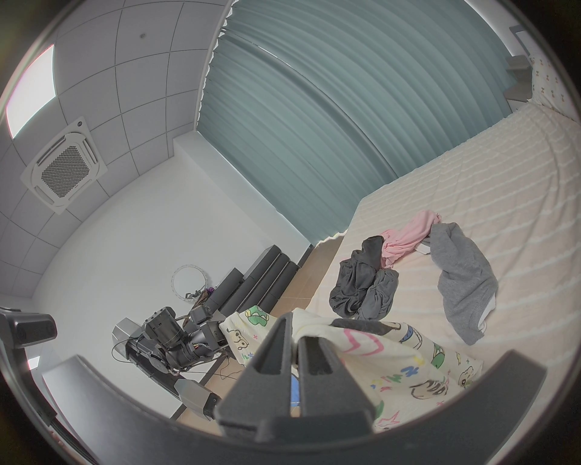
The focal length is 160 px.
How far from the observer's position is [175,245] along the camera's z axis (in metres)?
1.910

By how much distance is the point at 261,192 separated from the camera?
2412 millimetres

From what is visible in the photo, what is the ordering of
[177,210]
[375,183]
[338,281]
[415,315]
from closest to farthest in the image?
[415,315], [338,281], [375,183], [177,210]

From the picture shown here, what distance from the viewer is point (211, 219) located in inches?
89.54

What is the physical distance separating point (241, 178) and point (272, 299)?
1.861 meters

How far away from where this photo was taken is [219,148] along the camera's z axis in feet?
7.223

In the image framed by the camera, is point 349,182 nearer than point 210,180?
Yes

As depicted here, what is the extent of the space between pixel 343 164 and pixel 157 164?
2898 mm

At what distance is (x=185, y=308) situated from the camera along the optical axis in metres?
1.721

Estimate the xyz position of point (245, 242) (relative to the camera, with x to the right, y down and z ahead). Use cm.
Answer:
(-71.7, 15.2, 245.0)

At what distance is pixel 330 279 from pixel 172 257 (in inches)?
83.46

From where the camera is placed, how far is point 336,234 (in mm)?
2220

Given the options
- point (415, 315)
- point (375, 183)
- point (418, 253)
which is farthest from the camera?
point (375, 183)

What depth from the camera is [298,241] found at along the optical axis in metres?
2.547

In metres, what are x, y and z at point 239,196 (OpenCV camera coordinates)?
(-0.755, -0.540, 2.244)

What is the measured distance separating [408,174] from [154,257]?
9.642 feet

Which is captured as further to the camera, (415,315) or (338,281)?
(338,281)

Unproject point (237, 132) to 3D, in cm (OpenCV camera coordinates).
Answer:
(-71.5, -135.8, 182.9)

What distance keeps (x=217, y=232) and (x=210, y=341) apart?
2.305 metres

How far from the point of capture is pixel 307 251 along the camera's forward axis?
2.570m

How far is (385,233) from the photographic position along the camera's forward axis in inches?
27.64

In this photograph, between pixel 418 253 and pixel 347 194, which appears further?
pixel 347 194

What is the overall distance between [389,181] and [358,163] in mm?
342
